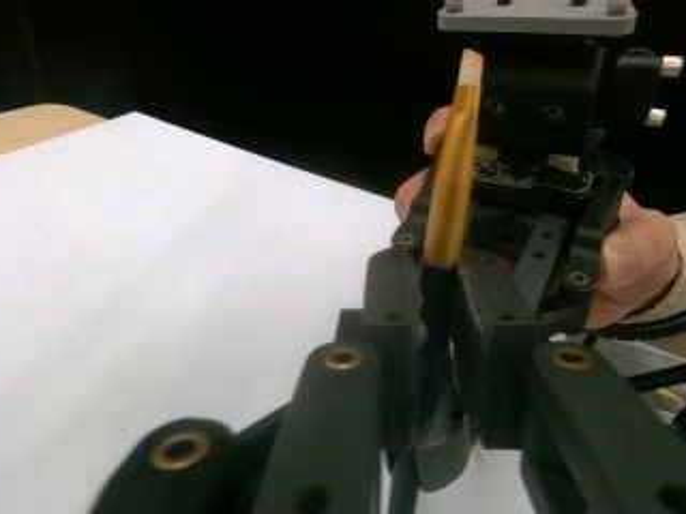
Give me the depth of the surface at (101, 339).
Close to 27.6 centimeters.
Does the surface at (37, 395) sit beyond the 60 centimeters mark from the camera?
no
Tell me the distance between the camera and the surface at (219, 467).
Around 5.5 centimeters.
